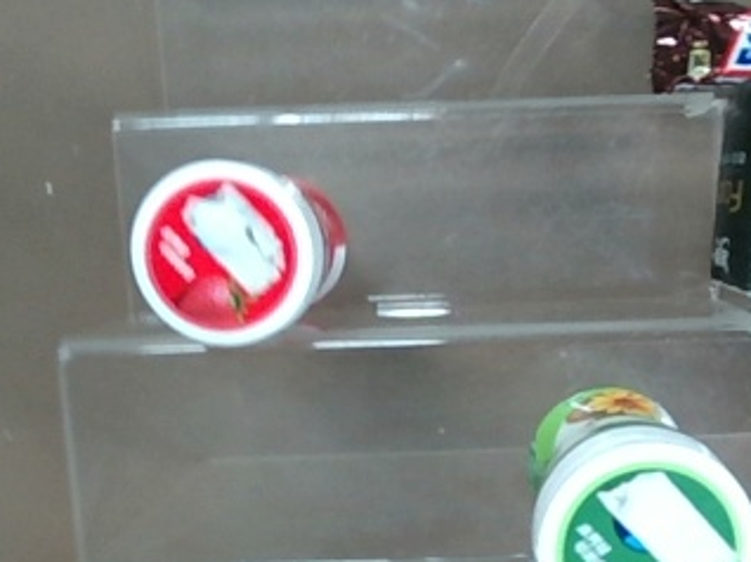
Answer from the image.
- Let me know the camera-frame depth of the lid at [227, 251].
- About 26.9 cm.
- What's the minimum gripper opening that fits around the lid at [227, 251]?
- About 5.6 cm.
